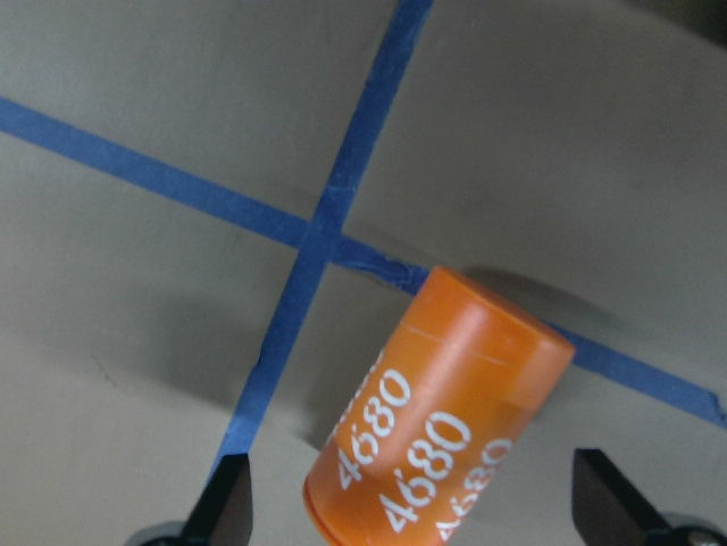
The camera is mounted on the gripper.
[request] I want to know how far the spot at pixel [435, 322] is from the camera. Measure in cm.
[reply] 14.2
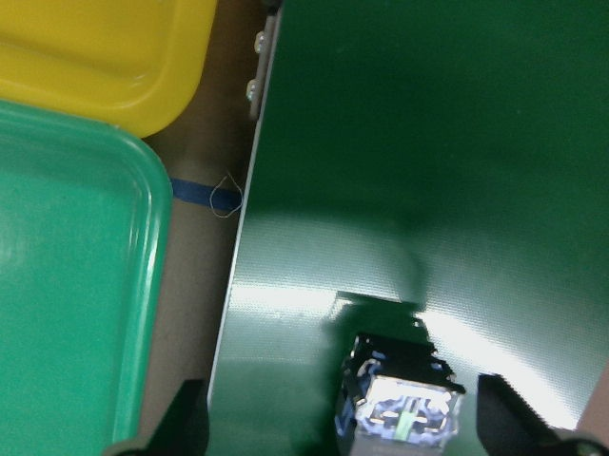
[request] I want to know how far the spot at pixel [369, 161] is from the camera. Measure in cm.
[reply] 14.6
